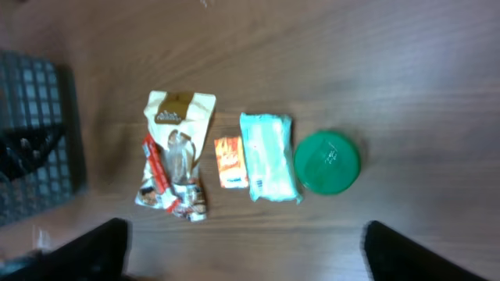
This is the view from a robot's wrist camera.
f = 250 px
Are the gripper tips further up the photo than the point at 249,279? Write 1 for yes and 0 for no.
1

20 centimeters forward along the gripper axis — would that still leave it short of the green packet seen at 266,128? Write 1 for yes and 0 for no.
1

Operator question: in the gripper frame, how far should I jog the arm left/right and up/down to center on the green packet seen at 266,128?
right: 2.4 centimeters and down: 5.6 centimeters

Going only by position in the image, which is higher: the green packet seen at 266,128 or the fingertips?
the green packet seen at 266,128

